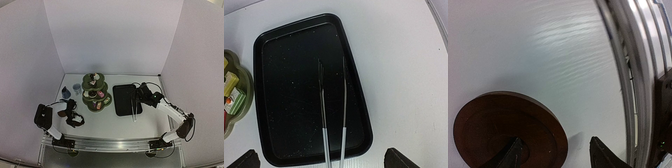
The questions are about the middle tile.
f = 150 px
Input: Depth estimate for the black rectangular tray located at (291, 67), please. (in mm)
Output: 347 mm.
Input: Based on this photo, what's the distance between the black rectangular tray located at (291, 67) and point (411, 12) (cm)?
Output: 37.4 cm.
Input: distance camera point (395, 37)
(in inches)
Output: 13.7 in.
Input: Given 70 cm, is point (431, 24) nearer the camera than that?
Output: Yes.
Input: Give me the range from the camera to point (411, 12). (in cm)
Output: 36.6 cm.
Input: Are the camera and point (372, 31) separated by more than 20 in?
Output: No.
